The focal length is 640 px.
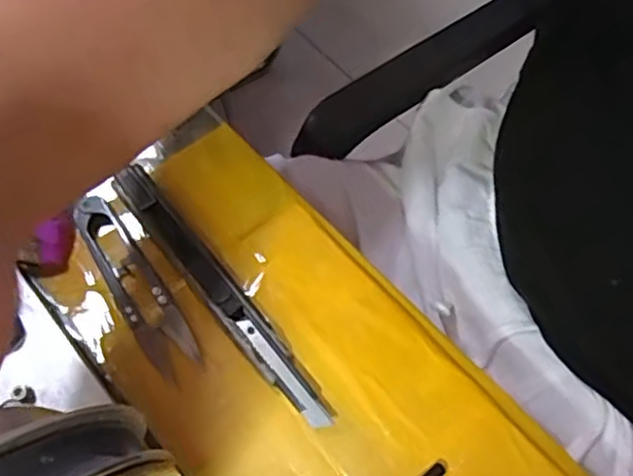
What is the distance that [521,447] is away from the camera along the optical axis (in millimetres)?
280

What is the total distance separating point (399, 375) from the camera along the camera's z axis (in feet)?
0.95

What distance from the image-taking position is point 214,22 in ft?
0.84

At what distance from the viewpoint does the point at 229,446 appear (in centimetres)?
28.0

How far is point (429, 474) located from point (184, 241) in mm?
154

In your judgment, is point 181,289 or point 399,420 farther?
point 181,289

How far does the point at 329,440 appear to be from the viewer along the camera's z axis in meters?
0.28

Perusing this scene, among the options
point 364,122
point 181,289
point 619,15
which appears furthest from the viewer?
point 364,122

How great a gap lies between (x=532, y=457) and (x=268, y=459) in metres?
0.12

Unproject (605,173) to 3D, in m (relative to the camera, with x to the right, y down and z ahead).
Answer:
(0.198, -0.044, 0.441)

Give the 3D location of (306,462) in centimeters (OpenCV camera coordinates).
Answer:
(-0.4, 9.7, 27.6)

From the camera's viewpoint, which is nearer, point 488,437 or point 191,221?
point 488,437

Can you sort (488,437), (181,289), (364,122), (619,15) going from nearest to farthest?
1. (488,437)
2. (181,289)
3. (619,15)
4. (364,122)

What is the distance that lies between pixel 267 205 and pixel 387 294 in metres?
0.07

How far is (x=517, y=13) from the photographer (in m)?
0.51

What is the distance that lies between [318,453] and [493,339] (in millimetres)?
132

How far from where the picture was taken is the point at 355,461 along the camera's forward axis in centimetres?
27.6

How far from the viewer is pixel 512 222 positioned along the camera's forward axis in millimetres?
448

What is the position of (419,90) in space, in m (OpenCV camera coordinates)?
(0.080, -0.114, 0.498)

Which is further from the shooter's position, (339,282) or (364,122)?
(364,122)

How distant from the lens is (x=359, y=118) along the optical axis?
0.49 metres

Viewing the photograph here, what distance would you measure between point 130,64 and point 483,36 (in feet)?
1.17

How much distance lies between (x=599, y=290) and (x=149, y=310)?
0.30 metres
